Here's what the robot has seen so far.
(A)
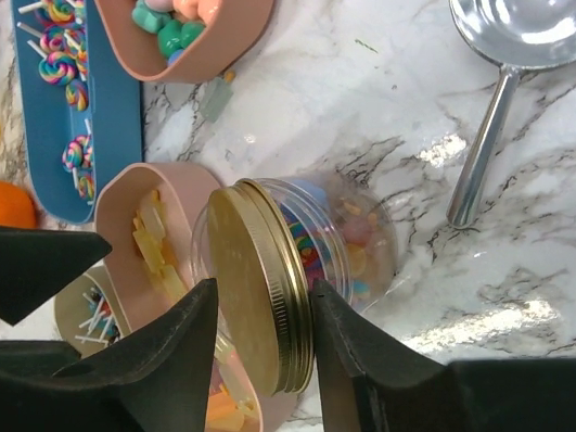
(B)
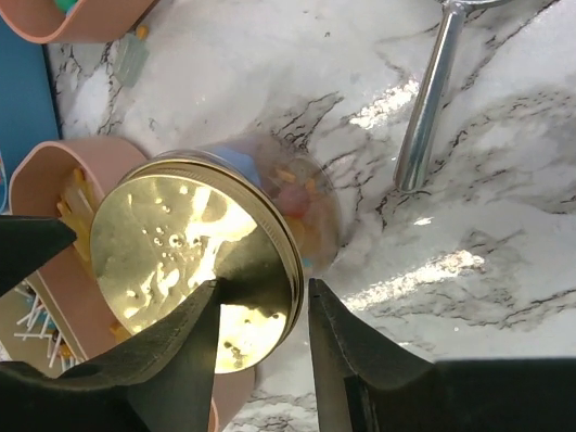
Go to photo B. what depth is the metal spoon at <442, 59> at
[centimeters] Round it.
13 centimetres, roughly.
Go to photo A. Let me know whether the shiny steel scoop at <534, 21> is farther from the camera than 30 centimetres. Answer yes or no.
no
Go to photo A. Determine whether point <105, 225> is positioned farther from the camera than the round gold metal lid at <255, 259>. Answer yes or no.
yes
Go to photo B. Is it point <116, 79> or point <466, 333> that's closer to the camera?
Closer: point <466, 333>
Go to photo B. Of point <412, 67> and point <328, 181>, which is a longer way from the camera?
Point <328, 181> is further.
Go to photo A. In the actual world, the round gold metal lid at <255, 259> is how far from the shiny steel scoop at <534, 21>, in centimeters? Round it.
Roughly 12 centimetres.
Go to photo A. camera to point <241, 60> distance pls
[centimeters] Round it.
I'd estimate 25 centimetres.
